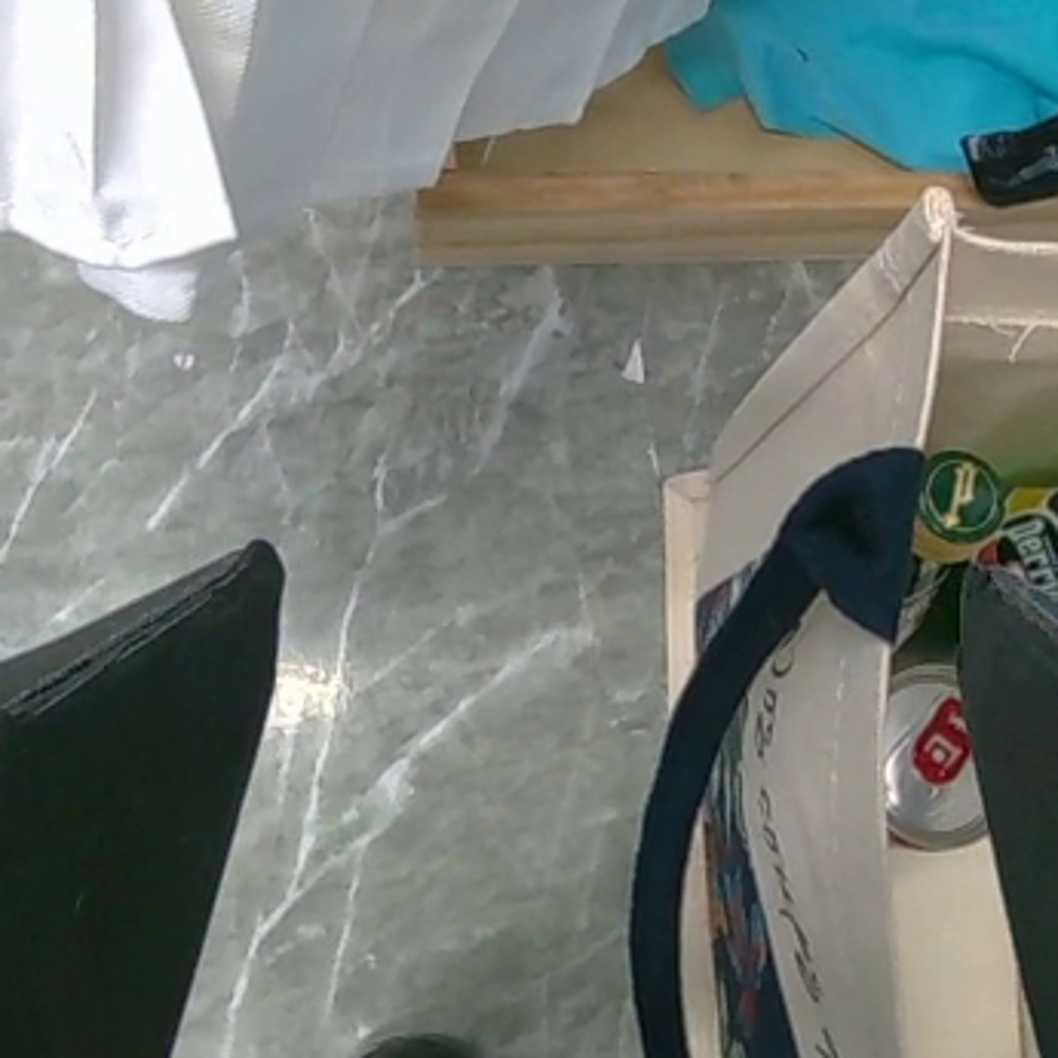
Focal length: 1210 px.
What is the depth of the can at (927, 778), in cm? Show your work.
Physical size ≈ 5.0 cm
Edge pixels: (906, 670), (941, 847)
Apparent size = √((941 - 906)² + (847 - 670)²) = 180 px
Distance = focal length × physical size / apparent size = 1210 × 5.0 / 180 = 33.6 cm
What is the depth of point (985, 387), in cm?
30.6
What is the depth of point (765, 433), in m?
0.342
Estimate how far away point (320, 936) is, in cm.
41.5
